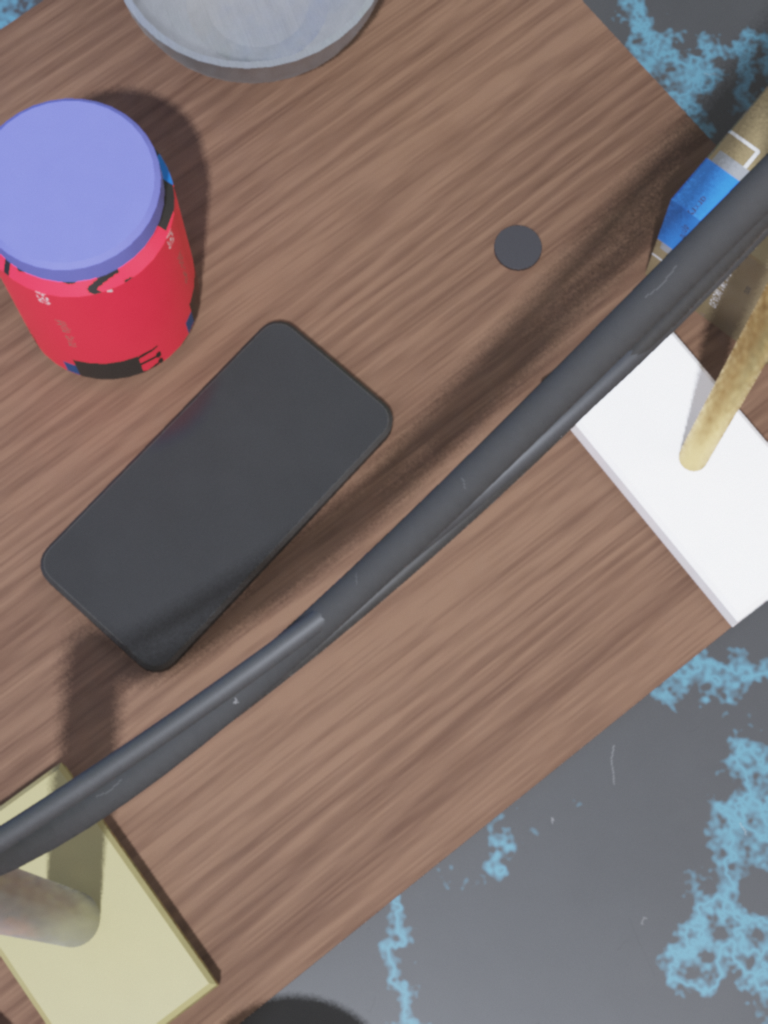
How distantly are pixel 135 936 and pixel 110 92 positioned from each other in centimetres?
36.1

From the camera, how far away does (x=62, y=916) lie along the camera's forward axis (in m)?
0.595

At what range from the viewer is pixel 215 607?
70.9 cm

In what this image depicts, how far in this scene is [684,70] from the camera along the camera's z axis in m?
0.784

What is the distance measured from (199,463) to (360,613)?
212 mm

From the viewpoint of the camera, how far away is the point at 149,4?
76.6cm

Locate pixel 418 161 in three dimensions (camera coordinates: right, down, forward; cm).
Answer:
(1.5, -15.1, 77.0)

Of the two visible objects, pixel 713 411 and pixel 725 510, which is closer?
pixel 713 411

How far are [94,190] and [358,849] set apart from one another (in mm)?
269

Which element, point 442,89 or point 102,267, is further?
point 442,89

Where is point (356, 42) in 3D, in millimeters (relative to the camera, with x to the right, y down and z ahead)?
(-12, -207, 785)

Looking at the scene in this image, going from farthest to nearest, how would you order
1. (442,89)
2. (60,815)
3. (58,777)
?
(442,89)
(58,777)
(60,815)

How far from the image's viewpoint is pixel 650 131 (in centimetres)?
77.3

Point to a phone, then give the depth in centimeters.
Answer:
(216, 496), 72.1 centimeters

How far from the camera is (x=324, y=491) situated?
722 millimetres

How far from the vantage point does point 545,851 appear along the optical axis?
69.3 centimetres

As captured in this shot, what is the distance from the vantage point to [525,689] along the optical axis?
0.708m

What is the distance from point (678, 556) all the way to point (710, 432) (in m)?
0.067

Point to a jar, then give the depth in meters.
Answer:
[93,239], 0.636 meters
